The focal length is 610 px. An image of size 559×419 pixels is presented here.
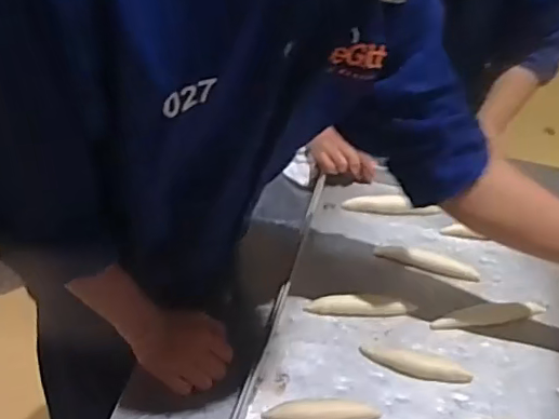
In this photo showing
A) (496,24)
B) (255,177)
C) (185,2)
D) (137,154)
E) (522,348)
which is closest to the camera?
(185,2)

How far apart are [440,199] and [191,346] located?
1.142ft

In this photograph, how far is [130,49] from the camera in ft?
1.404

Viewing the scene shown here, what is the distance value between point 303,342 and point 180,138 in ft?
1.265

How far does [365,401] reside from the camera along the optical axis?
739mm

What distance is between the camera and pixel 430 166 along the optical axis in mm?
731

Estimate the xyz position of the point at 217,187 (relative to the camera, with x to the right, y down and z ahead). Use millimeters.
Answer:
(-61, -22, 592)

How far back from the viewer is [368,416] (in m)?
0.724

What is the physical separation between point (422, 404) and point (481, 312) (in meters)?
0.171

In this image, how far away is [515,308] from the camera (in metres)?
0.848

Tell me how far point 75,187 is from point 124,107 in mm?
103

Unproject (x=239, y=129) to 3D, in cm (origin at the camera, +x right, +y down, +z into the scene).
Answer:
(-3.6, -7.1, 53.7)

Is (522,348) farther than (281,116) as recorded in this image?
Yes

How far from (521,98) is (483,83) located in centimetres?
8.8

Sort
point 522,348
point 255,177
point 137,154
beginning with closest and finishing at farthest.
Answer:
point 137,154, point 255,177, point 522,348

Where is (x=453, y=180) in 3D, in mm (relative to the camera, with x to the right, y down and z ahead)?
(201, -33, 732)

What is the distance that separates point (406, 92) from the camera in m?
0.641

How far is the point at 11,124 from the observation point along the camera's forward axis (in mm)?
449

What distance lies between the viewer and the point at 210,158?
556 millimetres

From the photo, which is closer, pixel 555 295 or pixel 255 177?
pixel 255 177

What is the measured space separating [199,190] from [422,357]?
39.3 cm

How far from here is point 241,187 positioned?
0.607m

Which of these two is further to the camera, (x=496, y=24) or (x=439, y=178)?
(x=496, y=24)
